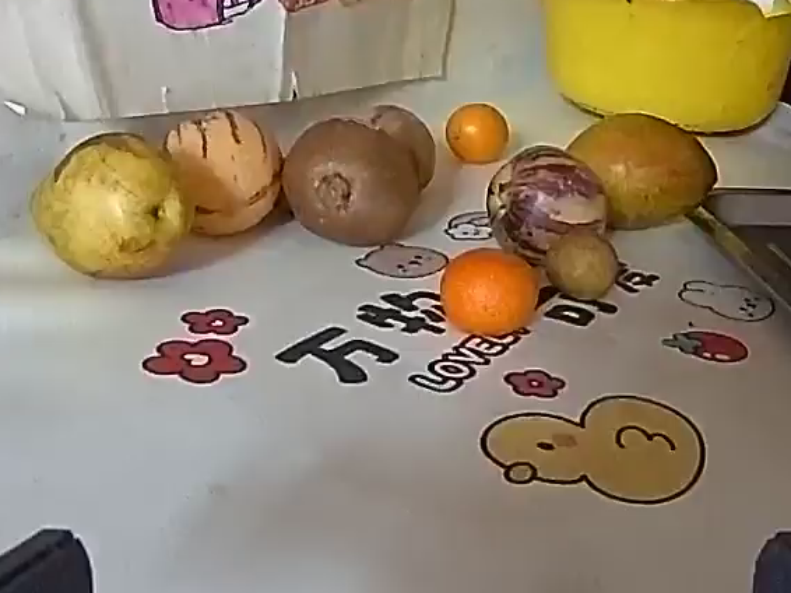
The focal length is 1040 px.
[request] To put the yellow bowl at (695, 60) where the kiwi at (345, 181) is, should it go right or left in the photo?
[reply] left
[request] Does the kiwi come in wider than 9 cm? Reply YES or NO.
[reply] NO
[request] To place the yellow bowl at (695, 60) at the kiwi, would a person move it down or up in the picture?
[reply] down
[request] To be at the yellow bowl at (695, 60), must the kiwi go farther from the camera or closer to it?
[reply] farther
